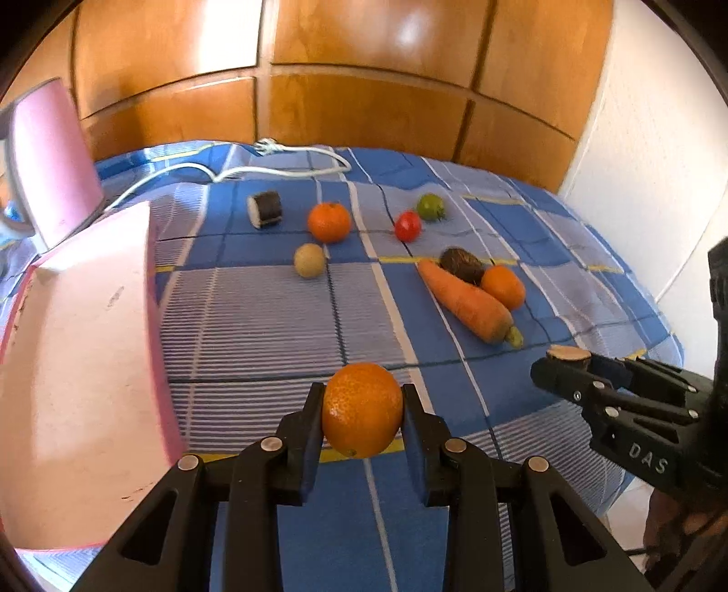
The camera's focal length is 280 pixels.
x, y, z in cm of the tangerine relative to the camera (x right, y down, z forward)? [-2.7, -8.0, 22.6]
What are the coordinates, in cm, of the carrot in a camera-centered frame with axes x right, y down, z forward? [7.4, -1.2, 18.9]
